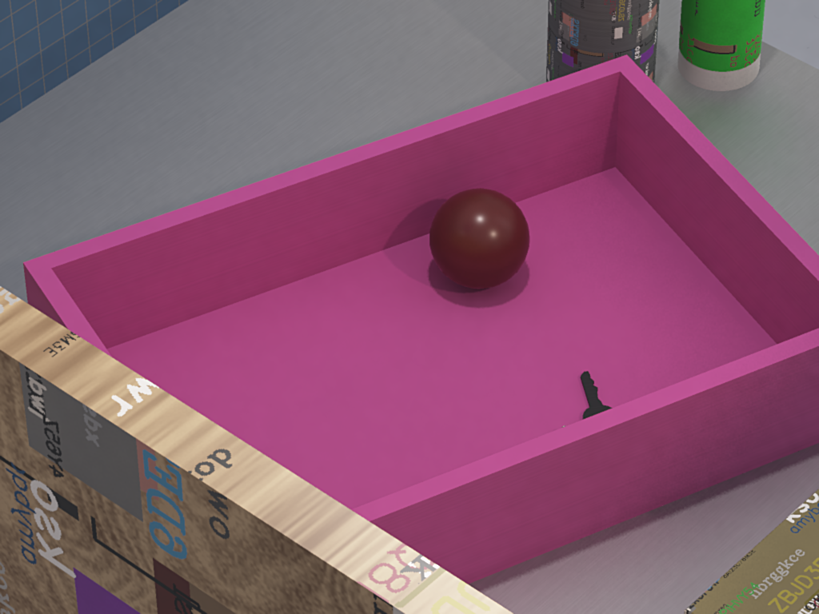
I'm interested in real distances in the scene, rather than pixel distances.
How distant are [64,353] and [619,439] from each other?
0.699 meters

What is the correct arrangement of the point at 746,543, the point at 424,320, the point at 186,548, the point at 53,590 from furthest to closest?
the point at 424,320 → the point at 746,543 → the point at 53,590 → the point at 186,548

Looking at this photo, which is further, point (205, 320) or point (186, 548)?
point (205, 320)

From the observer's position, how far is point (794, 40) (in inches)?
132.04

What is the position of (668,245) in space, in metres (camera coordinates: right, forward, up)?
(0.149, 1.847, 0.036)

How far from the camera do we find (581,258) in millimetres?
1839

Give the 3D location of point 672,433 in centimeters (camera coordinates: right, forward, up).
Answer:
(13.6, 166.3, -6.6)

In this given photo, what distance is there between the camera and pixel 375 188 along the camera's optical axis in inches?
71.30

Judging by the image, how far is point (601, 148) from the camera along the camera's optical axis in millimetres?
1883

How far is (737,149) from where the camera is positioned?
1.916 metres

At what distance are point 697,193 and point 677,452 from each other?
0.198 meters

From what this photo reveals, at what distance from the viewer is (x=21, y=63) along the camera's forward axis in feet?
6.915

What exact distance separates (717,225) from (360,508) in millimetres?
323

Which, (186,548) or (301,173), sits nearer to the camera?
(186,548)

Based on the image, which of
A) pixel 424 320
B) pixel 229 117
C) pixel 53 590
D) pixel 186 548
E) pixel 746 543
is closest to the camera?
pixel 186 548

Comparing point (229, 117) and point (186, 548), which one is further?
point (229, 117)

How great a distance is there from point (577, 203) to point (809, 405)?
0.232m

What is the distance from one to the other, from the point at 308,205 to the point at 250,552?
2.823ft

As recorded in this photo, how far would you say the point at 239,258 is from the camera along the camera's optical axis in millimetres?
1792

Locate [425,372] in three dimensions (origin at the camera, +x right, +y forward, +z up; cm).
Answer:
(0.9, 177.0, -3.6)

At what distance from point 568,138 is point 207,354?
9.97 inches

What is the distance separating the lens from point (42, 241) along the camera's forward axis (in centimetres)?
185.6

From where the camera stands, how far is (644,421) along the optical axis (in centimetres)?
164.6
